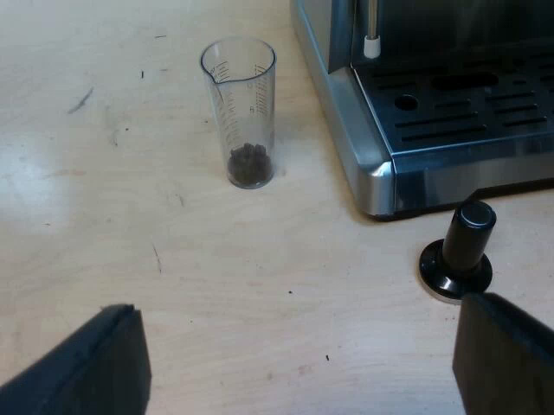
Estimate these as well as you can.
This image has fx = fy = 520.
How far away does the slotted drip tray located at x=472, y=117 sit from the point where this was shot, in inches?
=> 16.0 in.
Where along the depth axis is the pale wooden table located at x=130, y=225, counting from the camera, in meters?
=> 0.417 m.
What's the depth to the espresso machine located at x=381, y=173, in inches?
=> 14.8 in.
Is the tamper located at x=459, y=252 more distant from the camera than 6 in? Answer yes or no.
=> Yes.
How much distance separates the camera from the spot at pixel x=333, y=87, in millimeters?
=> 440 mm.
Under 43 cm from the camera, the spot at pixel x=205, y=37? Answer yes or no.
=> No.
